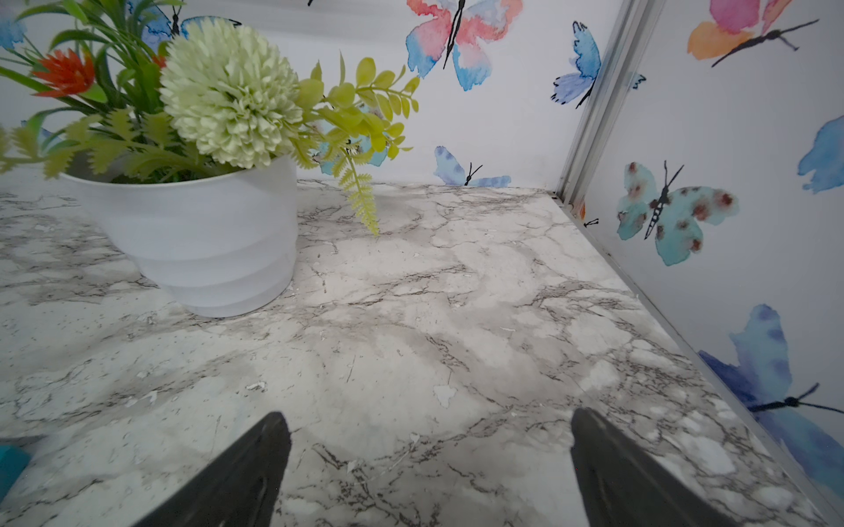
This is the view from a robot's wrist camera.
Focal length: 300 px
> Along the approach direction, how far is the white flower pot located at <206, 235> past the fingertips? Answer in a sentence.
The forward distance from the fingertips along the gripper's axis to the white flower pot located at <206, 235> is 10.0 centimeters.
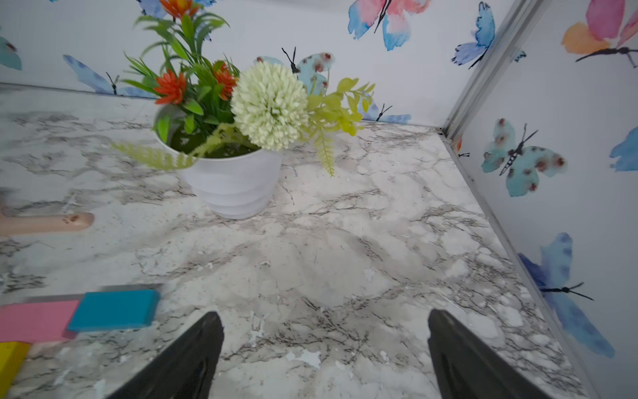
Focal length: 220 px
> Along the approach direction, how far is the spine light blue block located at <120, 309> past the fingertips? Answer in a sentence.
The forward distance from the fingertips along the gripper's axis to the spine light blue block located at <120, 309> is 7.7 centimeters.
